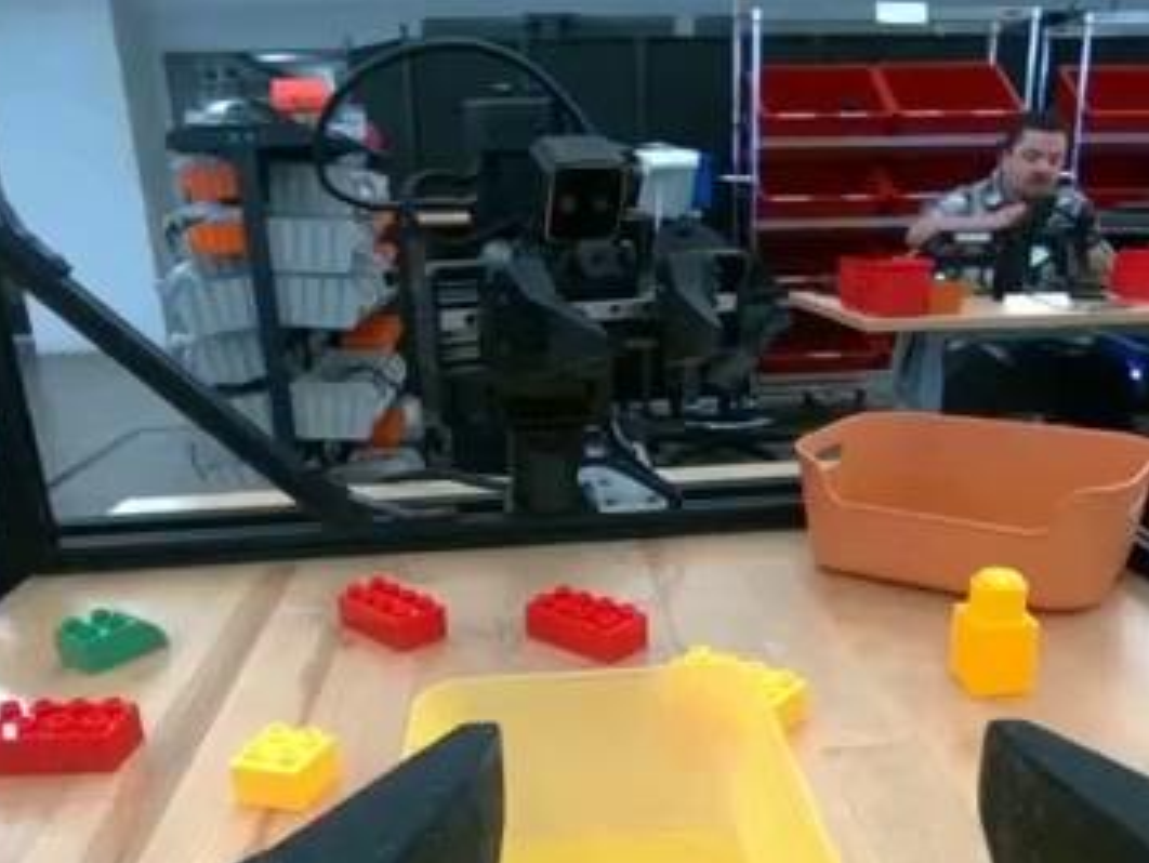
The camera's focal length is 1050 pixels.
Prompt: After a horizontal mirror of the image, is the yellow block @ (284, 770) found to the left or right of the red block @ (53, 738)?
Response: left

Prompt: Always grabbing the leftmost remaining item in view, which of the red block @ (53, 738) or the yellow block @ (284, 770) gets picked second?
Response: the yellow block

